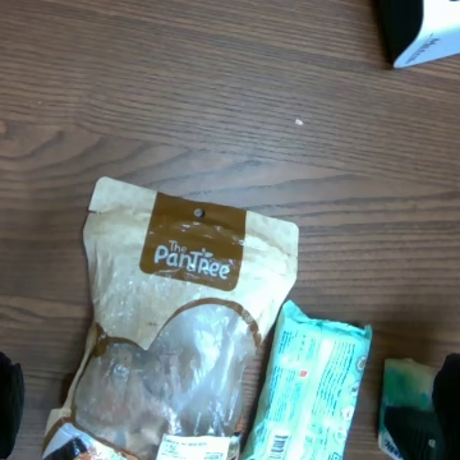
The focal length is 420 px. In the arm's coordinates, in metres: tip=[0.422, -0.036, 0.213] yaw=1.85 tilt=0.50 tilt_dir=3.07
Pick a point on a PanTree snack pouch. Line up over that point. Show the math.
PanTree snack pouch: at (194, 261)
Spot straight below the gripper: (161, 283)
Error right in the image ~ 0.023 m
Error up in the image ~ 0.014 m
Image right, in the arm's axes = (cos(yaw), sin(yaw)) = (cos(1.85), sin(1.85)) = (-0.276, 0.961)
Image up, in the arm's axes = (-sin(yaw), cos(yaw)) = (-0.961, -0.276)
Move = error right * image right + error up * image up = 0.023 * (-0.276, 0.961) + 0.014 * (-0.961, -0.276) = (-0.020, 0.018) m
Target = tip + move = (0.422, -0.036) + (-0.020, 0.018) = (0.402, -0.018) m
Distance to move = sqrt((-0.020)**2 + 0.018**2) = 0.027 m
Lined up already (within 0.02 m)? 0.027 >= 0.02, so no
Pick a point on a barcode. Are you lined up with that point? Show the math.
Barcode: at (280, 438)
Spot straight below the gripper: (161, 283)
Error right in the image ~ 0.087 m
Error up in the image ~ -0.117 m
Image right, in the arm's axes = (cos(yaw), sin(yaw)) = (cos(1.85), sin(1.85)) = (-0.276, 0.961)
Image up, in the arm's axes = (-sin(yaw), cos(yaw)) = (-0.961, -0.276)
Move = error right * image right + error up * image up = 0.087 * (-0.276, 0.961) + (-0.117) * (-0.961, -0.276) = (0.088, 0.116) m
Target = tip + move = (0.422, -0.036) + (0.088, 0.116) = (0.510, 0.080) m
Distance to move = sqrt(0.088**2 + 0.116**2) = 0.146 m
Lined up (within 0.02 m)? 0.146 >= 0.02, so no
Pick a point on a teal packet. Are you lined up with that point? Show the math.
Teal packet: at (308, 398)
Spot straight below the gripper: (161, 283)
Error right in the image ~ 0.109 m
Error up in the image ~ -0.087 m
Image right, in the arm's axes = (cos(yaw), sin(yaw)) = (cos(1.85), sin(1.85)) = (-0.276, 0.961)
Image up, in the arm's axes = (-sin(yaw), cos(yaw)) = (-0.961, -0.276)
Move = error right * image right + error up * image up = 0.109 * (-0.276, 0.961) + (-0.087) * (-0.961, -0.276) = (0.054, 0.129) m
Target = tip + move = (0.422, -0.036) + (0.054, 0.129) = (0.476, 0.093) m
Distance to move = sqrt(0.054**2 + 0.129**2) = 0.140 m
Lined up (within 0.02 m)? 0.140 >= 0.02, so no
